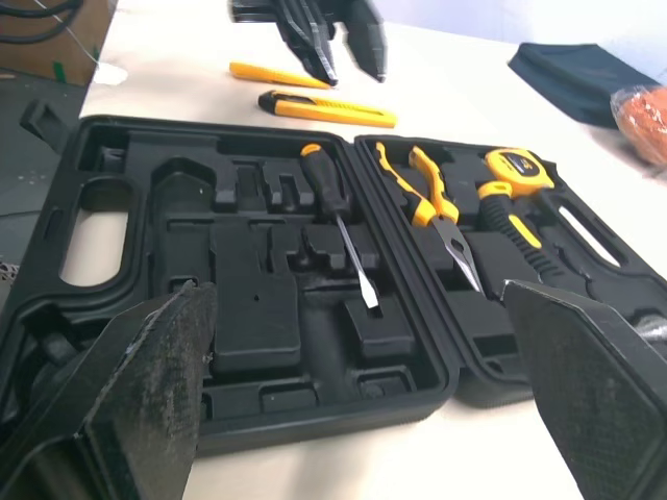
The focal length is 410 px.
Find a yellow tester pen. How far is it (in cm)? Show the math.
Pixel: (278, 103)
Opposite edges: (258, 99), (395, 122)
Span in pixels = sqrt((395 - 258)^2 + (122 - 99)^2) = 139 px
True span ≈ 14.0 cm
Depth = focal length * true span / span in pixels = 410 * 14.0 / 139 = 41.3 cm
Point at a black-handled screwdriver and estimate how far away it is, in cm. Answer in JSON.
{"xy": [320, 172], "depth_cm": 28.9}
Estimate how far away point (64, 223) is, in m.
0.205
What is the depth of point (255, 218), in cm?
26.0
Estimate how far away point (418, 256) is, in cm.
24.4
